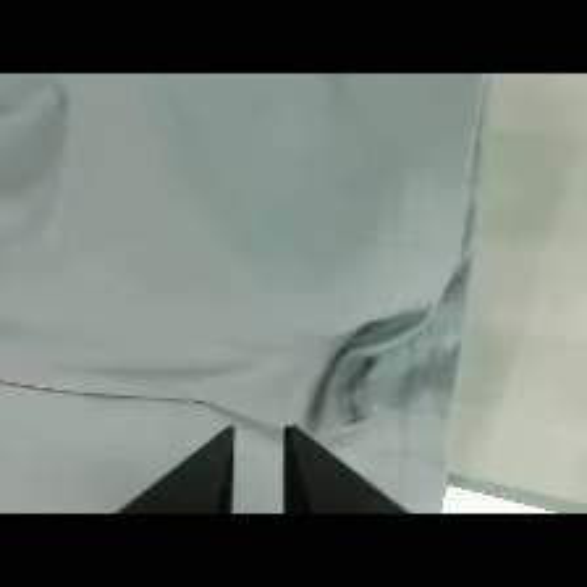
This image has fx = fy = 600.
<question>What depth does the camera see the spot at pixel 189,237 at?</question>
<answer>About 0.285 metres.</answer>
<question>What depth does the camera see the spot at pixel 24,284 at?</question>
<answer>About 0.320 metres.</answer>
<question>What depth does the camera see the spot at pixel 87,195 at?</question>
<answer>About 0.289 metres.</answer>
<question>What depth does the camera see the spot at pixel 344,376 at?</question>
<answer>About 0.293 metres.</answer>
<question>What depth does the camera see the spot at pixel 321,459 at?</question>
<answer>About 0.164 metres.</answer>
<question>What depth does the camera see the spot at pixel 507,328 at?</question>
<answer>About 0.262 metres.</answer>
